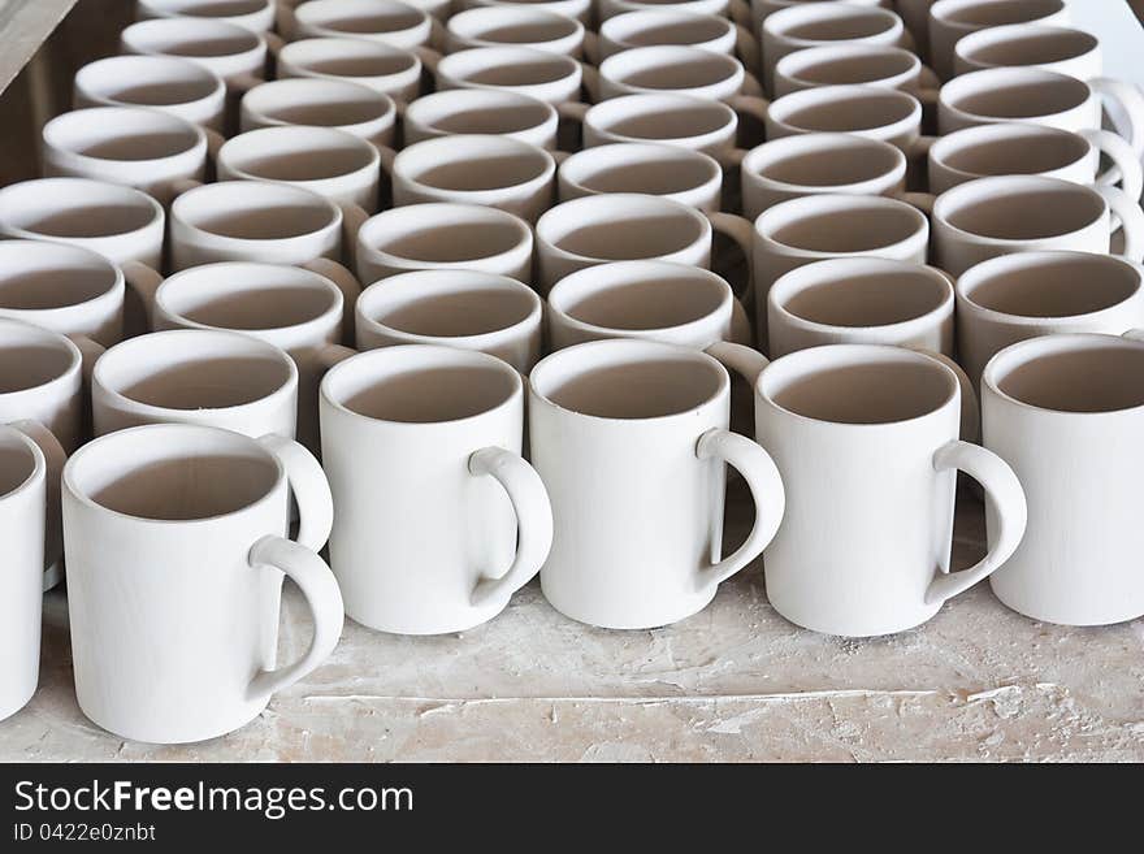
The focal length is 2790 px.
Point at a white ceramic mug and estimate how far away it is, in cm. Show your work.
Position in the image: (870, 485)
Opposite edges: (831, 345), (909, 628)
Size in pixels = √((909 − 831)² + (628 − 345)²) = 294 px
Physical size ≈ 11.0 cm
Distance = focal length × physical size ÷ size in pixels = 2790 × 11.0 ÷ 294 = 104.4 cm
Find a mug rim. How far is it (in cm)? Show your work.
Position in the image: (193, 436)
Opposite edges: (63, 472), (284, 467)
Size in pixels = √((284 − 63)² + (472 − 467)²) = 221 px
Physical size ≈ 8.0 cm
Distance = focal length × physical size ÷ size in pixels = 2790 × 8.0 ÷ 221 = 101.0 cm
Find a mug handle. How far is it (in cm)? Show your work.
Position in the image: (52, 497)
Opposite edges: (42, 424), (59, 582)
Size in pixels = √((59 − 42)² + (582 − 424)²) = 159 px
Physical size ≈ 6.0 cm
Distance = focal length × physical size ÷ size in pixels = 2790 × 6.0 ÷ 159 = 105.3 cm
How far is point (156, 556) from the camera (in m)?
0.956
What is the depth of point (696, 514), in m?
1.043
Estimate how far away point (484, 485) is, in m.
1.027
